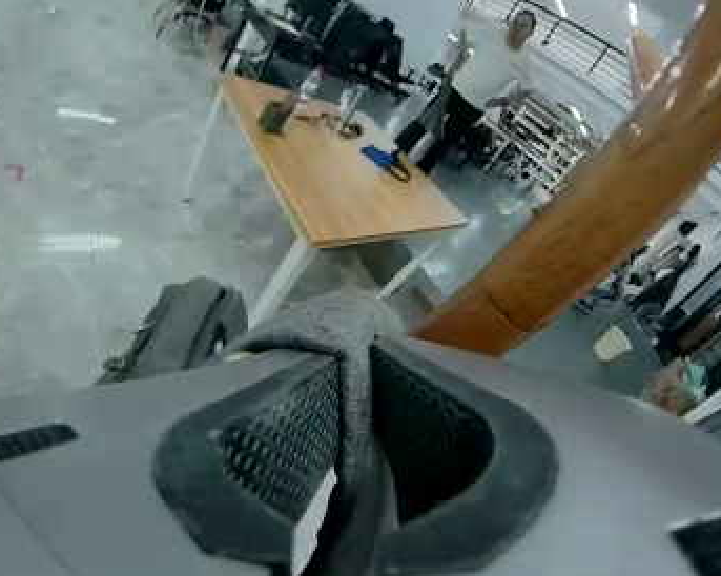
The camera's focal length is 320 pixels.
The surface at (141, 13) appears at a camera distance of 8.7 ft.
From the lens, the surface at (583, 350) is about 7.5 ft away.
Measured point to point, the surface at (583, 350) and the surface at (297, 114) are 8.7 ft apart.
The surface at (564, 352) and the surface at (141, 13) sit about 19.6 ft from each other.
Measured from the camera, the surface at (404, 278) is 5.7 ft away.
